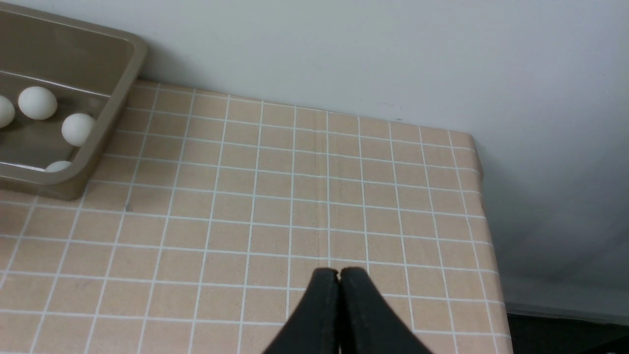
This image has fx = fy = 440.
Between point (x=196, y=240) and point (x=598, y=97), how much farther out is the latter? Round it.
=> roughly 12 cm
From the camera, how far is point (x=324, y=41)? Round it.
=> roughly 56 cm
So how far is point (x=196, y=240) from point (x=538, y=73)? Round it.
=> roughly 49 cm
From where this photo was taken, how far away is point (x=538, y=73)? Round it.
=> roughly 59 cm
